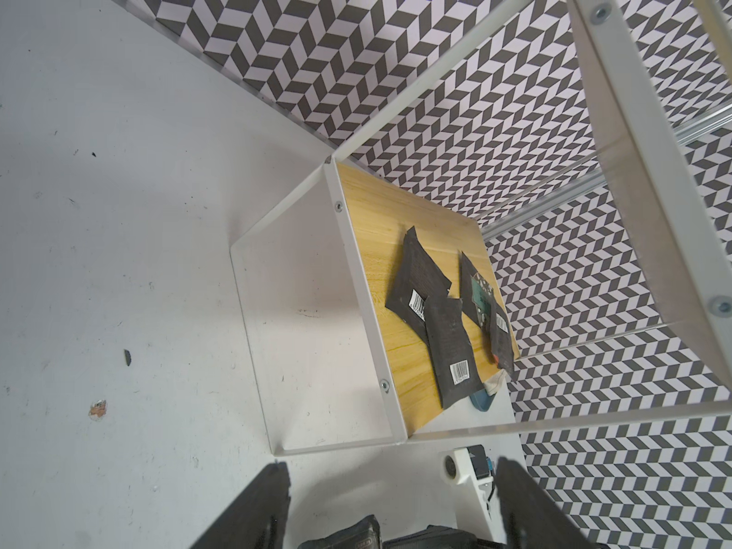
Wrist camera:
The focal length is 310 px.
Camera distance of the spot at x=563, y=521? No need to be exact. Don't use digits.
Sixty millimetres.
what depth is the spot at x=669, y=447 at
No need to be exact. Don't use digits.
Six hundred seventeen millimetres.
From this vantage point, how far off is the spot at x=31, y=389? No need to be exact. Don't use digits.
Two hundred four millimetres.
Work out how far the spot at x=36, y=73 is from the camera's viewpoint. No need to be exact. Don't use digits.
Two hundred seventy-three millimetres.
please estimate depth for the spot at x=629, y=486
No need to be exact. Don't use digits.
Six hundred forty-nine millimetres.
